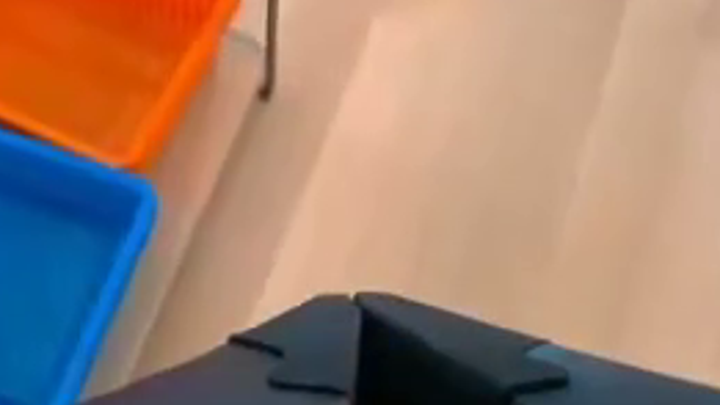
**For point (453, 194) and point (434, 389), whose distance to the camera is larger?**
Point (453, 194).

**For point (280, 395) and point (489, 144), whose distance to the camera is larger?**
Point (489, 144).

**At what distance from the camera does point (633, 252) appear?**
20.3in.

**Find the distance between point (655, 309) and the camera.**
20.0in.

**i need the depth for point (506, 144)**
20.8in.

